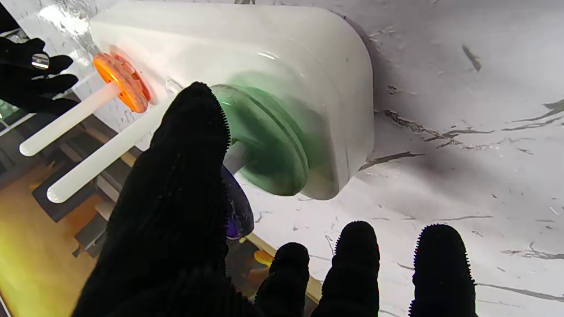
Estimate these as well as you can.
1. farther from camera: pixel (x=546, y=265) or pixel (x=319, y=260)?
pixel (x=319, y=260)
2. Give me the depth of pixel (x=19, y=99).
around 316 millimeters
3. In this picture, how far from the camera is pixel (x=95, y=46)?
around 368 millimeters
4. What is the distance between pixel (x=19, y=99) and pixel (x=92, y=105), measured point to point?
around 187 millimeters
